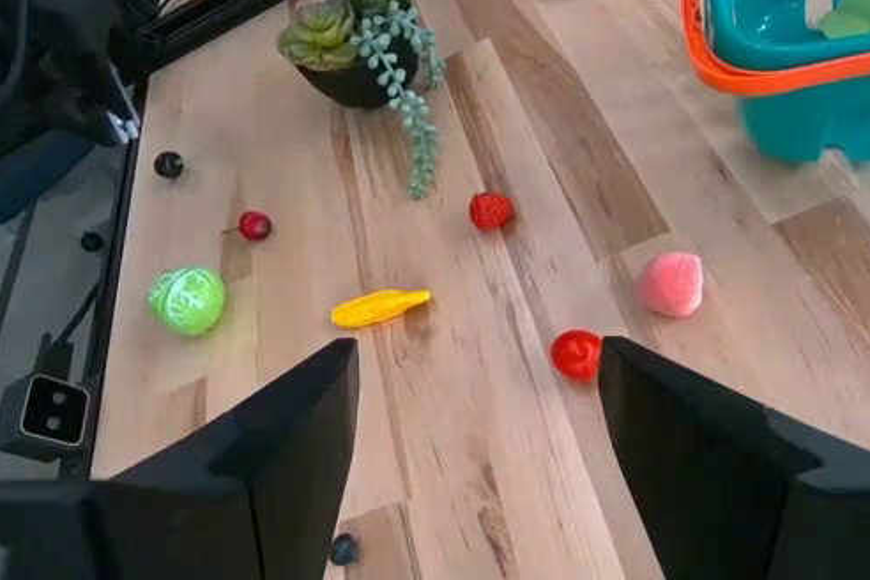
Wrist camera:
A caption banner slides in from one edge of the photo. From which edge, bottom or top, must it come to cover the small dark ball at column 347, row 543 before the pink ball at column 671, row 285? bottom
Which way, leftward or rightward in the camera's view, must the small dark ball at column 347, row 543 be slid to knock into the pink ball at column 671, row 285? rightward
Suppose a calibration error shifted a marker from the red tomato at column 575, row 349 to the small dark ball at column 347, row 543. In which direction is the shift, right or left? left
